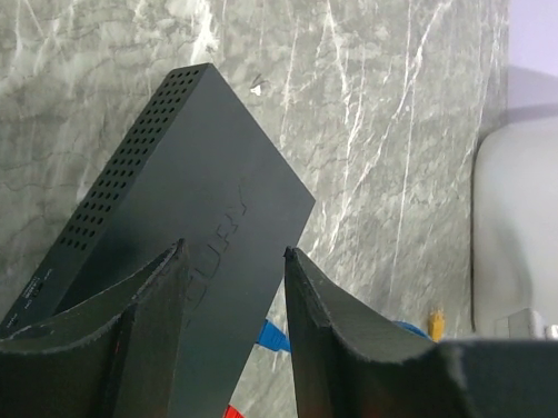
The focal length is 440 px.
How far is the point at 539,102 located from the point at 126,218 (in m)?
0.731

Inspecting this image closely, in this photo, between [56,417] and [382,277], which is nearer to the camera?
[56,417]

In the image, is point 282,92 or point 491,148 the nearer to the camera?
point 282,92

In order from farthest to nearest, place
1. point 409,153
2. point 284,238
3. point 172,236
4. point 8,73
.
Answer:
point 409,153 → point 284,238 → point 172,236 → point 8,73

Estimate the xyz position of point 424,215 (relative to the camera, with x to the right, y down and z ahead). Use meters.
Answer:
(0.143, 0.006, 0.441)

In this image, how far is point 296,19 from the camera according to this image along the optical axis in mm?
253

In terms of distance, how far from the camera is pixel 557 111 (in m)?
0.682

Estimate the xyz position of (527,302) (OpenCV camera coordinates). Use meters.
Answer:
(0.299, 0.113, 0.541)

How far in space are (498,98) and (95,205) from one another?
2.129 feet

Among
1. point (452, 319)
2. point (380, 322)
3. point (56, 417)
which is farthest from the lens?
point (452, 319)

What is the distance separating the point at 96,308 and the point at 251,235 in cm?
11.5

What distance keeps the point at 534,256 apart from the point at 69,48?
538 millimetres

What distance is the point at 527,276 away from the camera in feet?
1.754

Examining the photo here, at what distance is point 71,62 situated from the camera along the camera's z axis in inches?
5.95

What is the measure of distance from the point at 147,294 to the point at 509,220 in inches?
21.08

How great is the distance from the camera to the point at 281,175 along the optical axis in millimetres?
213

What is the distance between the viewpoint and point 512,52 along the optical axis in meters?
0.692

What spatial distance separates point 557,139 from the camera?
1.660 feet

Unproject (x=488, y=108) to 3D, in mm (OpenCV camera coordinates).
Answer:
(286, -138, 607)

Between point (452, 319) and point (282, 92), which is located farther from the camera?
point (452, 319)

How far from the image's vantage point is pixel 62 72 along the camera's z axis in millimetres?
149

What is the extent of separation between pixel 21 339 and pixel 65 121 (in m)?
0.105

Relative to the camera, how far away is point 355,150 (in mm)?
320
